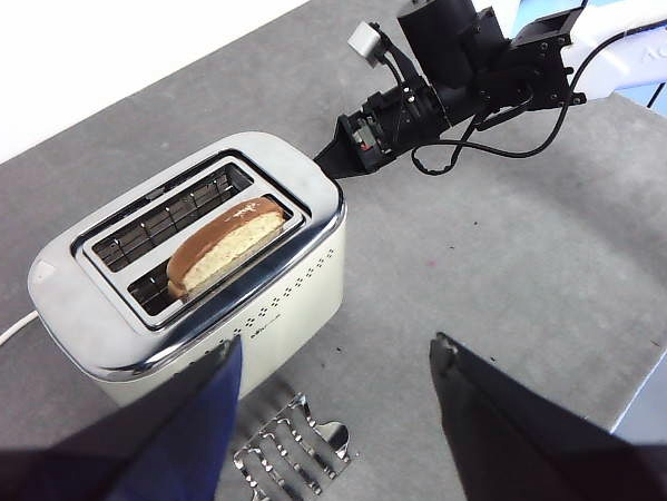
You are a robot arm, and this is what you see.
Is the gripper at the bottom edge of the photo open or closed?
It is open
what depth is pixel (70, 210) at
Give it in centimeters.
66.2
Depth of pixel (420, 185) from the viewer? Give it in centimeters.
69.8
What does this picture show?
A toaster with a slice of bread in one slot sits on a grey surface, with a black robot arm beside it and a metal rack in front, seen from between two dark gripper fingers.
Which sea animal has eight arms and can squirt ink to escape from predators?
The octopus has eight arms and can squirt ink.
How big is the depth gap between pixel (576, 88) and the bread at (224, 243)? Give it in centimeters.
6.8
